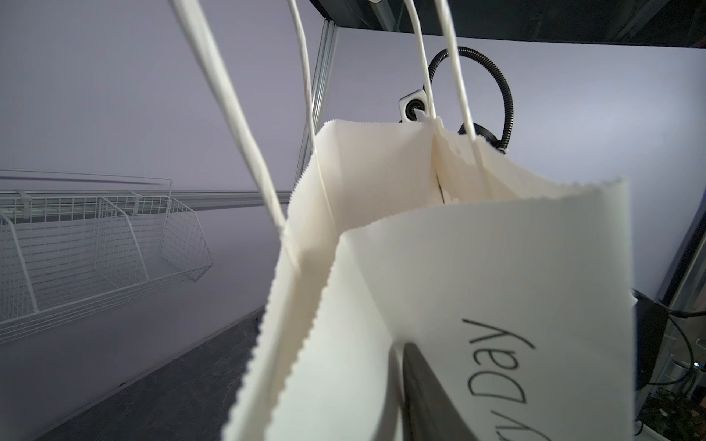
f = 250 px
Compared to point (127, 237), how much farther from the lens is point (219, 337), in mm? No need to be exact.

~243 millimetres.

Compared to point (100, 17), how much farther from the lens is point (277, 88), in mm? No need to be exact.

~338 millimetres.

Compared to point (174, 135), how much farther from the lens is point (329, 32), in mm? No need to be exact.

~305 millimetres.

How far off is point (84, 422) from whoever took this picture, in mm? No need to be exact.

~447 millimetres.

